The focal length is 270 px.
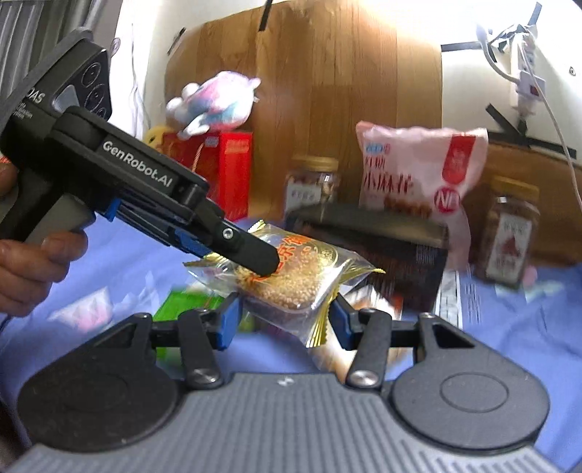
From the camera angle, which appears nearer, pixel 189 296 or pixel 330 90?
pixel 189 296

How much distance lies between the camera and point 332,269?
151 millimetres

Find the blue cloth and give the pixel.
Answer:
(509, 327)

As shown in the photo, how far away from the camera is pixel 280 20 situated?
47.6 centimetres

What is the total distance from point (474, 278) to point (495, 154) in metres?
0.219

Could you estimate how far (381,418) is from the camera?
43mm

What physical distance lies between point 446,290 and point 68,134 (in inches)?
16.40

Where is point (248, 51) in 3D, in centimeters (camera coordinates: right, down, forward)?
(-8.8, -44.0, 53.8)

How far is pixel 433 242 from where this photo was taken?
25.3 centimetres

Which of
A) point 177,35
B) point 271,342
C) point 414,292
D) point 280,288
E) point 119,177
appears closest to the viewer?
point 119,177

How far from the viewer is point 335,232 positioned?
0.306 metres

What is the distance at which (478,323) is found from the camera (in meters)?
0.236

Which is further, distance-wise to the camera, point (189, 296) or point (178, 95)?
point (178, 95)

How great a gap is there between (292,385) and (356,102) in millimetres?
518

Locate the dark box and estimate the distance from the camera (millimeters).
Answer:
[392,254], 276 millimeters

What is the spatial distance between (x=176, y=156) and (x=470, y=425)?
62.9cm

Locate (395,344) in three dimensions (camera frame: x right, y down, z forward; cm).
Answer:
(4.0, 4.1, 8.7)

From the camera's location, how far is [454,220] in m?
0.356

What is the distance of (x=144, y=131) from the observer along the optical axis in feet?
2.577
